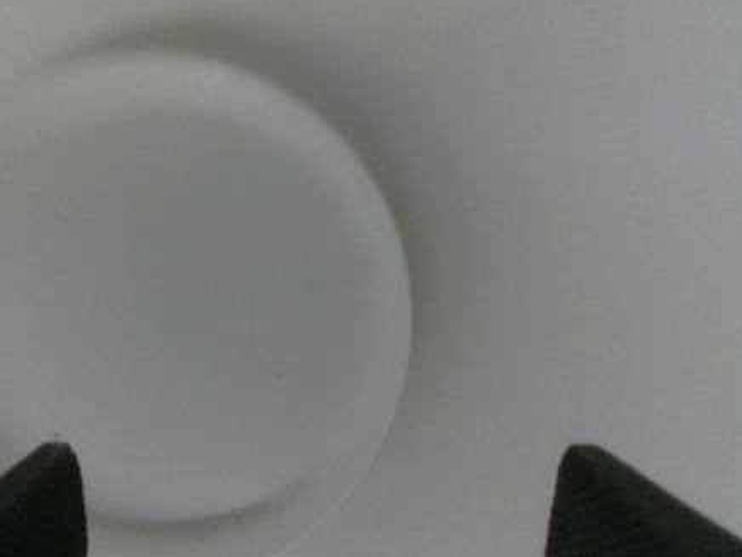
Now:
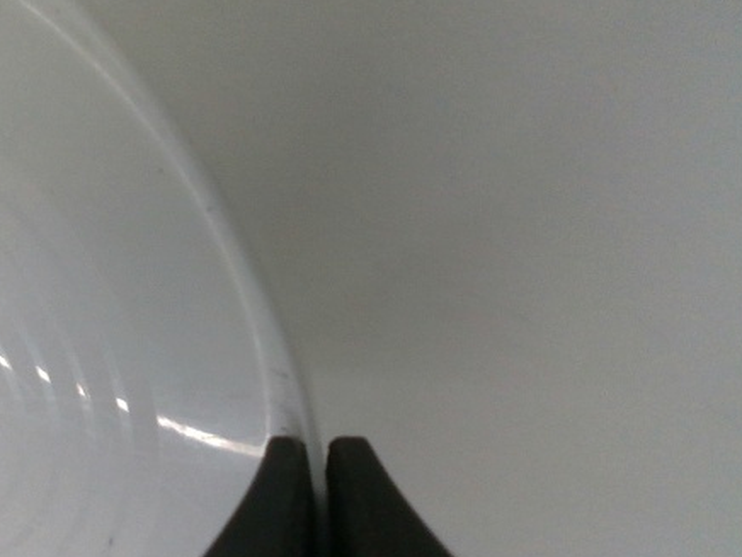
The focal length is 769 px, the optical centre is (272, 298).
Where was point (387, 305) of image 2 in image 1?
[2, 64]
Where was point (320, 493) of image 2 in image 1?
on the gripper
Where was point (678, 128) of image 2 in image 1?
out of view
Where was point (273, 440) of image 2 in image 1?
on the gripper
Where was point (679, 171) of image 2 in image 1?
out of view
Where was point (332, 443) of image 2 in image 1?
on the gripper
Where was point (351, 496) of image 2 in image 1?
on the gripper
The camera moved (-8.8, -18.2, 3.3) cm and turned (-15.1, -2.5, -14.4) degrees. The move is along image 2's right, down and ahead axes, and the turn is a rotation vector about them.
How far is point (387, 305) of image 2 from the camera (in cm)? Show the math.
Match in image 1: (2, 64)
Lens distortion: small
Corrected for the turn = (2, 64) rotated by (15.1, 2.5, 14.4) degrees = (106, -243)
Shift in y = -243 - 305 = -548 px
Pixels from centre = -243 - 298 = -541 px
Depth = (focal length × move down - pixels from centre × move ahead) / shift = (769 × (-18.2) - (-541) × 3.3) / (-548) = (-13995.8 - (-1785.3)) / (-548) = -12210.5 / (-548) = 22.3 cm
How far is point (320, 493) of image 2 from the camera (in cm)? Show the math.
Match in image 1: it moves with the camera, so can't triangulate
Estimated depth ≈ 11.1 cm
